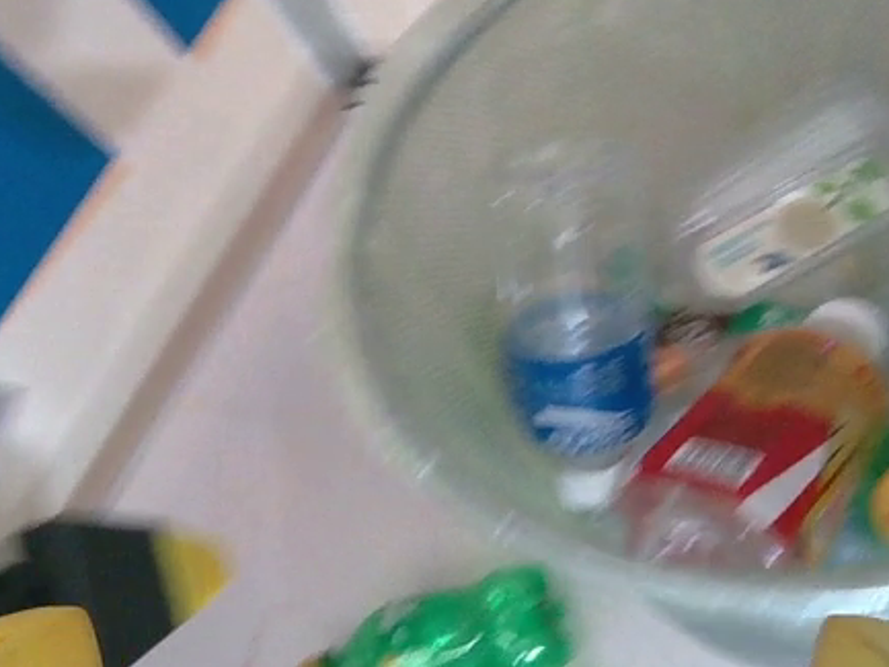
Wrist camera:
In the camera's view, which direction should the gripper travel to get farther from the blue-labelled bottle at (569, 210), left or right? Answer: Left
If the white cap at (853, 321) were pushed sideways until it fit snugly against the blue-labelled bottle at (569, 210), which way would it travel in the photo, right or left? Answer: Left
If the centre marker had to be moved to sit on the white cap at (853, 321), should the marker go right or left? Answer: Right
